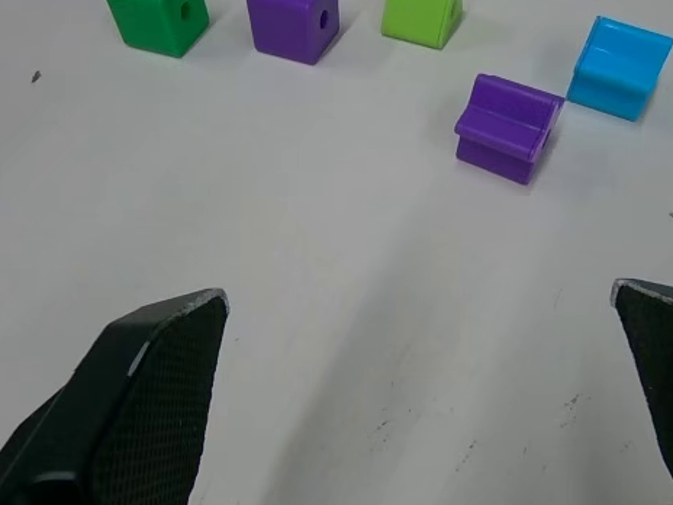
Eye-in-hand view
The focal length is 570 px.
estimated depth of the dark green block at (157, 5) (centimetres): 22.9
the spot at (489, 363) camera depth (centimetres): 17.0
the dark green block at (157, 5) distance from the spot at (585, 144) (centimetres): 18.1
